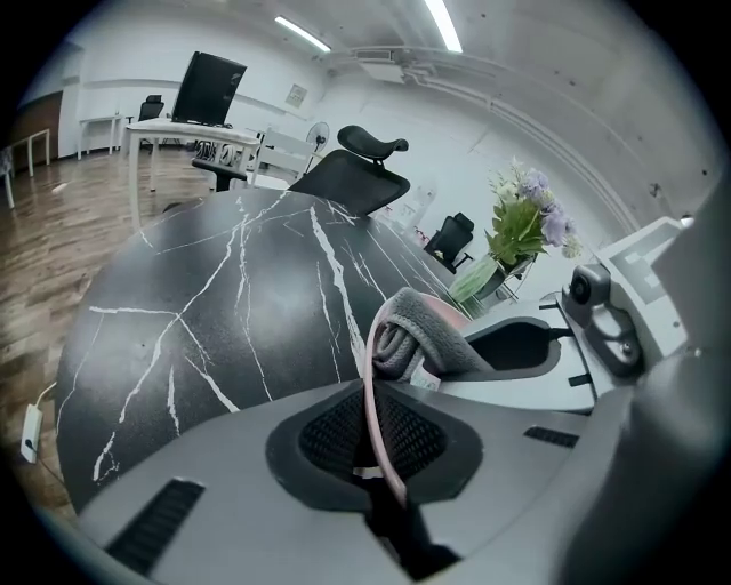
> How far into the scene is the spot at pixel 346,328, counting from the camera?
Around 15.2 centimetres.
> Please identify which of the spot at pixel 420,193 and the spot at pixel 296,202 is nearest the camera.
The spot at pixel 296,202.
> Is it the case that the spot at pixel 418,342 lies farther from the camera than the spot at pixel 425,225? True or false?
False.
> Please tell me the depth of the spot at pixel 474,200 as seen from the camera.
Around 217.0 centimetres.
